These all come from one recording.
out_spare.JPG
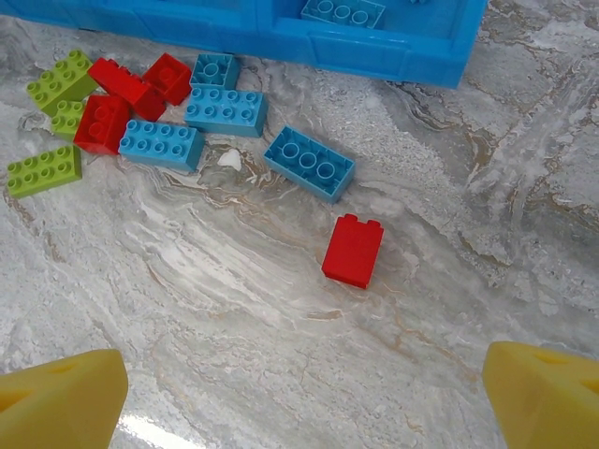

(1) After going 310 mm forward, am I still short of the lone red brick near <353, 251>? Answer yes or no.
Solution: No
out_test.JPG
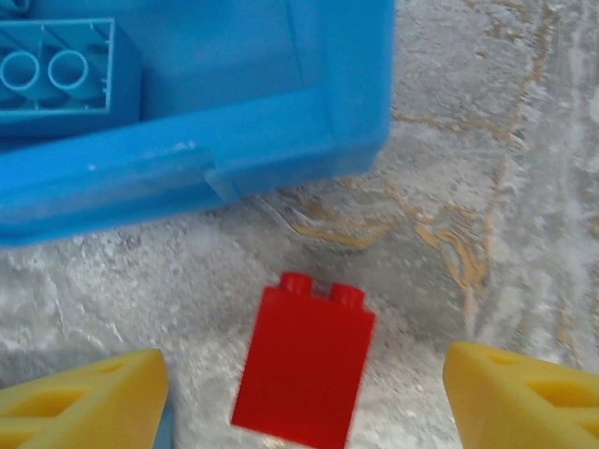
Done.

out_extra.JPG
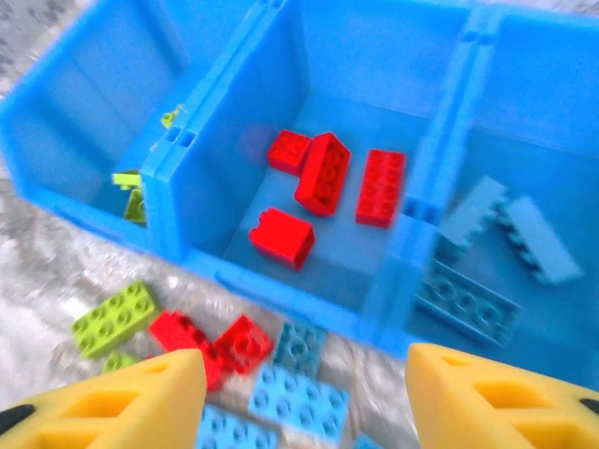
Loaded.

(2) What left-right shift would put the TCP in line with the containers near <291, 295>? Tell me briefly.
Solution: 7 mm to the left or so.
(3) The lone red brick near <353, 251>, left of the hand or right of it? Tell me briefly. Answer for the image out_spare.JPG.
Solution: Hmm, right.
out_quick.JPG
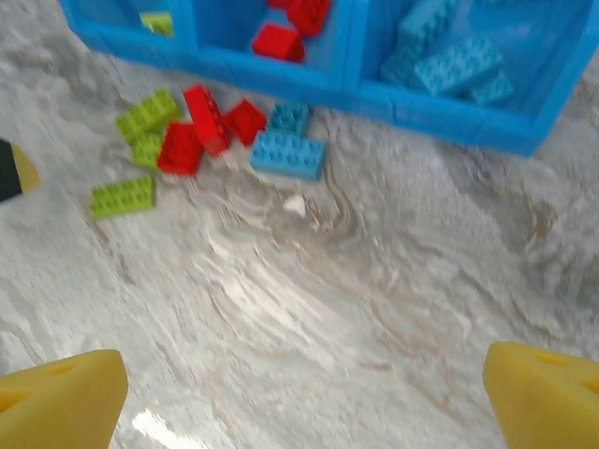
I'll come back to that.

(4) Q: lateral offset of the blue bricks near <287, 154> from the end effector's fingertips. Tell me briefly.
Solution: 12 mm to the left or so.
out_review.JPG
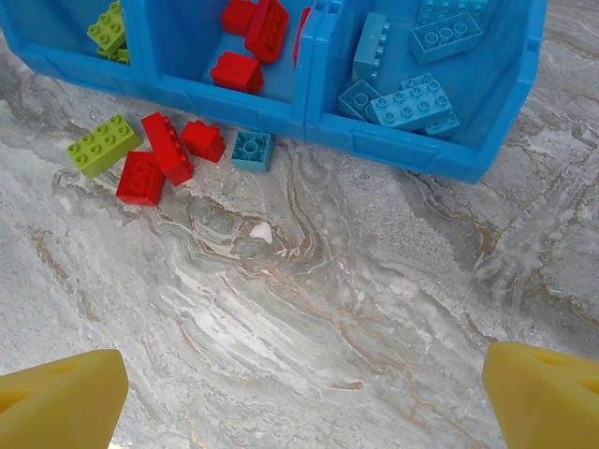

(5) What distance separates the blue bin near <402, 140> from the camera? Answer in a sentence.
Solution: Its depth is about 295 mm.
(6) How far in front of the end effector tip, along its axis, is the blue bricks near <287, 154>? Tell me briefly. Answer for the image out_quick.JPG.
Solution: 248 mm from the fingertips.
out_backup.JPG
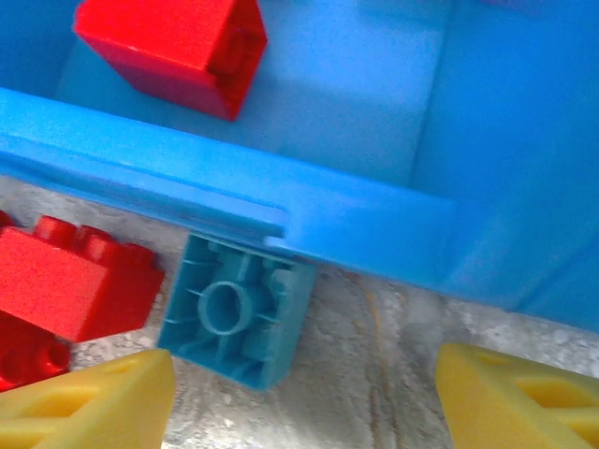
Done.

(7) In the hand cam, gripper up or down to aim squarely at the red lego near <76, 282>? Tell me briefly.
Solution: Up, in its own frame.
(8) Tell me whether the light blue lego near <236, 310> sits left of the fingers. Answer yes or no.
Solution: Yes
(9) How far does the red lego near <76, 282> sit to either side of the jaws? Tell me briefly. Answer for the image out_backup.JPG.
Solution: Roughly 56 mm to the left.
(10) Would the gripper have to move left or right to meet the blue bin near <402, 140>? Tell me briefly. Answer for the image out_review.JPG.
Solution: Easy: right.
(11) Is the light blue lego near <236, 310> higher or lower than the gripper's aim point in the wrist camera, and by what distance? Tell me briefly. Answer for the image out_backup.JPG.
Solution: 8 mm up in the wrist view.
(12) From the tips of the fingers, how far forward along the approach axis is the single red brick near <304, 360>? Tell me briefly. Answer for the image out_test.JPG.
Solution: Close to 6 mm.
